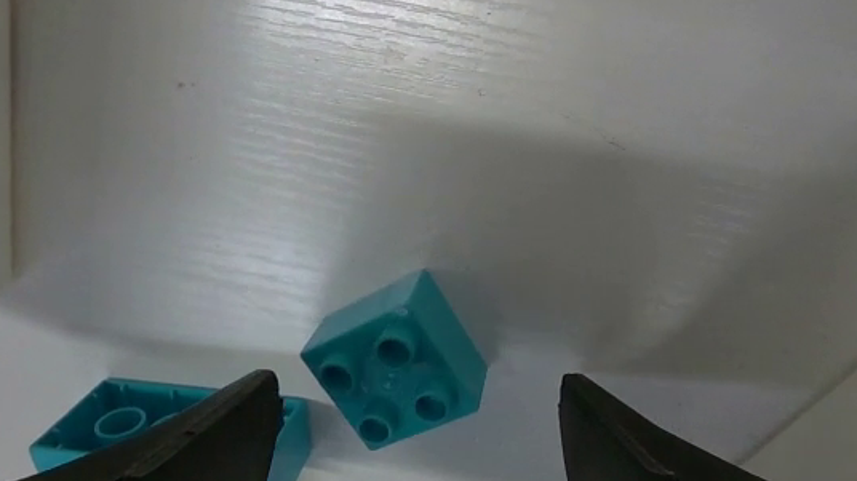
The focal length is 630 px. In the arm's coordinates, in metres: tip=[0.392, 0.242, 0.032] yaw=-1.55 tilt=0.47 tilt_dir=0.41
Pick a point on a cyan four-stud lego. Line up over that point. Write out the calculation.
Cyan four-stud lego: at (397, 360)
Going straight down, the gripper lands at: (416, 386)
Gap right in the picture ≈ -0.004 m
Gap up in the picture ≈ 0.010 m
Picture right, in the arm's axes = (cos(yaw), sin(yaw)) = (cos(-1.55), sin(-1.55)) = (0.021, -1.000)
Picture up, in the arm's axes = (-sin(yaw), cos(yaw)) = (1.000, 0.021)
Move = gap right * picture right + gap up * picture up = -0.004 * (0.021, -1.000) + 0.010 * (1.000, 0.021) = (0.010, 0.004) m
New position = tip + move = (0.392, 0.242) + (0.010, 0.004) = (0.402, 0.246) m
Length of the move = sqrt(0.010^2 + 0.004^2) = 0.011 m
Lined up to begin with (within 0.02 m)? 0.011 < 0.02, so yes
